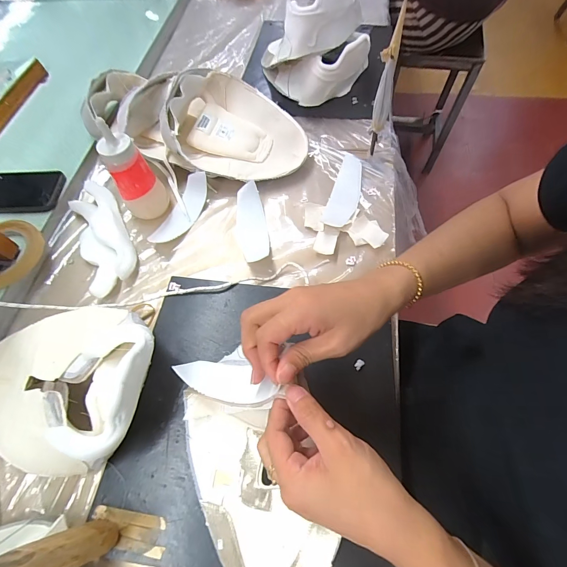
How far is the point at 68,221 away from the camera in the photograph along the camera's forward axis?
516mm

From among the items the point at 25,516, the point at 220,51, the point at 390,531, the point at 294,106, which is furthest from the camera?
the point at 220,51

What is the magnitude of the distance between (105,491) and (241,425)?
153 mm

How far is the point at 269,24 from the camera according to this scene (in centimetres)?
71.9

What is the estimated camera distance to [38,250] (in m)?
0.477

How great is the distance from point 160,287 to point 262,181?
233 millimetres

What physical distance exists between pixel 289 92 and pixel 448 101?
1.193 m

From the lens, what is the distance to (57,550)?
238 mm

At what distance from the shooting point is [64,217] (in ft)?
1.672

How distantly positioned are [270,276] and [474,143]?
1642 mm

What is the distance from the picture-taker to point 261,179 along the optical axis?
0.519 metres

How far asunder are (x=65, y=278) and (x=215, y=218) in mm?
241

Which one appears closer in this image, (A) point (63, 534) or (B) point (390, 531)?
(B) point (390, 531)

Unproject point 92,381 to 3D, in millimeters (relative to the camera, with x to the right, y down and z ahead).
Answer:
(-197, 101, 325)

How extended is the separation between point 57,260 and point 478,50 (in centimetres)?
154.0

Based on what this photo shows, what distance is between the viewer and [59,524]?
0.294 metres

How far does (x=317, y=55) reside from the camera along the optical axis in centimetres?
53.8

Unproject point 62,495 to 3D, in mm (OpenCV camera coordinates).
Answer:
(-245, 235, 351)

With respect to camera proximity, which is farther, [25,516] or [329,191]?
[329,191]

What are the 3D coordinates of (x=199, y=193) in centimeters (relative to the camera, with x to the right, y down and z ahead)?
(-13.5, -14.4, 50.7)

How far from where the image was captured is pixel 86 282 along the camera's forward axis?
47.2cm

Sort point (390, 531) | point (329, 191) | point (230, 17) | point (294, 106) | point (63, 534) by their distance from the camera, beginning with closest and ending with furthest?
point (390, 531)
point (63, 534)
point (329, 191)
point (294, 106)
point (230, 17)

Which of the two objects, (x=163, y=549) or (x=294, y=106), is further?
(x=294, y=106)
